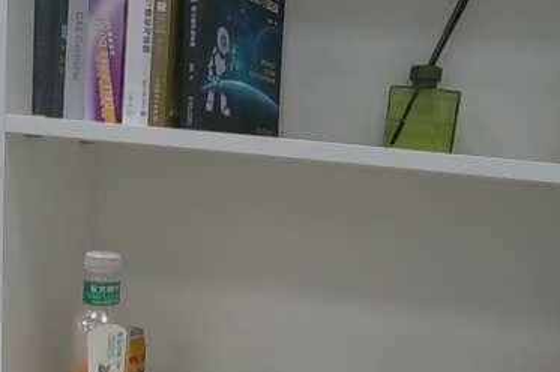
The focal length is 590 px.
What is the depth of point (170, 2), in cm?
59.4
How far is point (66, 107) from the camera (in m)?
0.655
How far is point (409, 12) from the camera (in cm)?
74.6
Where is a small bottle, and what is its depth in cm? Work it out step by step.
Pixel: (433, 113)
Endpoints: (388, 103), (456, 111)
Apparent size = √((456 - 388)² + (111 - 103)²) = 68 px
True size ≈ 8.4 cm
Depth = focal length × true size / apparent size = 590 × 8.4 / 68 = 72.9 cm
